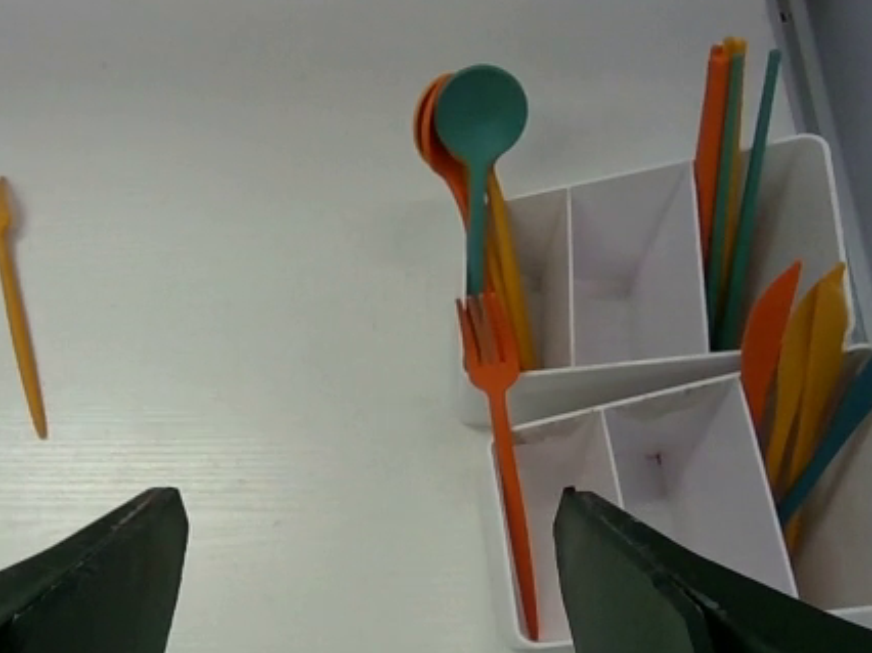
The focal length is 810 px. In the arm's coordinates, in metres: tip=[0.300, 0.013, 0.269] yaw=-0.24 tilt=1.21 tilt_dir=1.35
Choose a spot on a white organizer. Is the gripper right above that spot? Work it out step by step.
White organizer: at (629, 381)
Spot straight below the gripper: (393, 623)
Gap right in the image ≈ 0.103 m
Gap up in the image ≈ 0.092 m
Image right, in the arm's axes = (cos(yaw), sin(yaw)) = (cos(-0.24), sin(-0.24)) = (0.971, -0.238)
Image up, in the arm's axes = (-sin(yaw), cos(yaw)) = (0.238, 0.971)
Move = gap right · image right + gap up · image up = 0.103 · (0.971, -0.238) + 0.092 · (0.238, 0.971) = (0.122, 0.065) m
New position = tip + move = (0.300, 0.013) + (0.122, 0.065) = (0.422, 0.078) m
Length of the move = √(0.122² + 0.065²) = 0.138 m
Lined up (within 0.02 m)? 0.138 ≥ 0.02, so no
